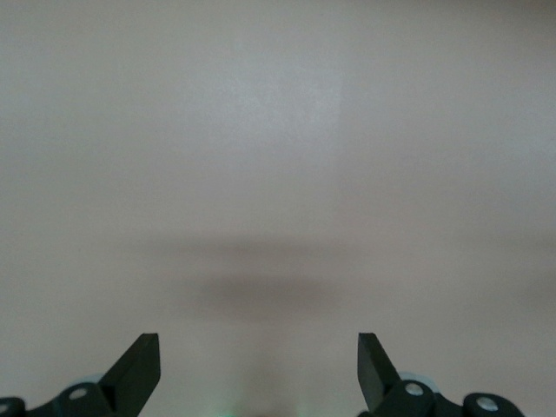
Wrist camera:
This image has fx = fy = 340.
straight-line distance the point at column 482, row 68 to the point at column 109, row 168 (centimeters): 68.3
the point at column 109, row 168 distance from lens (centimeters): 59.4
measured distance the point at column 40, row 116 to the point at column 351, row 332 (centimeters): 68.6
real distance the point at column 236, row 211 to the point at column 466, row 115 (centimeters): 44.7
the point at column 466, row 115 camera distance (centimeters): 59.9
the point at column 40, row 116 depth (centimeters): 57.5
